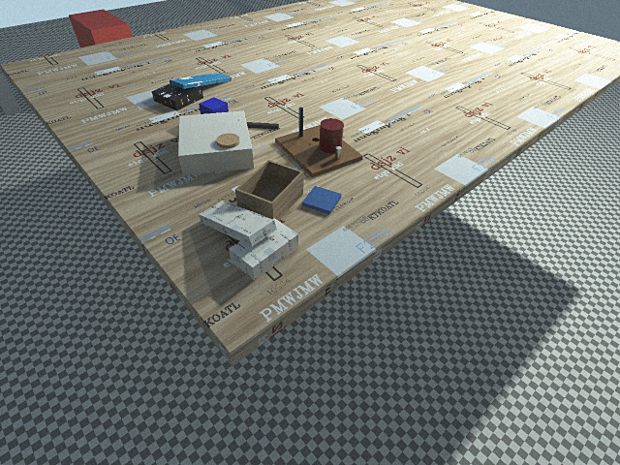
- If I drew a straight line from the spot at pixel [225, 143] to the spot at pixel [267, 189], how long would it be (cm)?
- 11.0 cm
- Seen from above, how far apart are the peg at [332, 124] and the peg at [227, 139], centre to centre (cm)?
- 18.6 cm
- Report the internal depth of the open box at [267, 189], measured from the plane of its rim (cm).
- 4.1 cm
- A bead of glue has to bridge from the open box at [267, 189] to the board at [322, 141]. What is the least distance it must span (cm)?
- 4.7 cm
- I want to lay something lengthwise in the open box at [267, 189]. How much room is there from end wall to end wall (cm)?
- 8.4 cm
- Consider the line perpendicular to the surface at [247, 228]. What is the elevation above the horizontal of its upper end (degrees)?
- 74°
